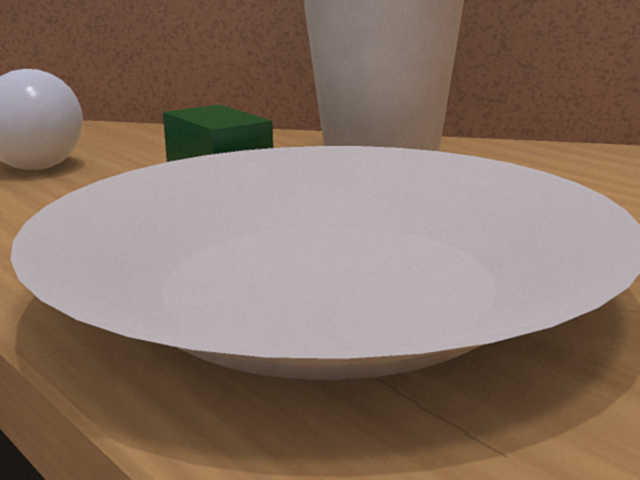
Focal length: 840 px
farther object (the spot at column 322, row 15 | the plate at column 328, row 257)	spot at column 322, row 15
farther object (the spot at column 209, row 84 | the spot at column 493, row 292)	spot at column 209, row 84
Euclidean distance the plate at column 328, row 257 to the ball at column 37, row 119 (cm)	15.8
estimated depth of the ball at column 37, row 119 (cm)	34.0
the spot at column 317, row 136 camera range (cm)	41.8
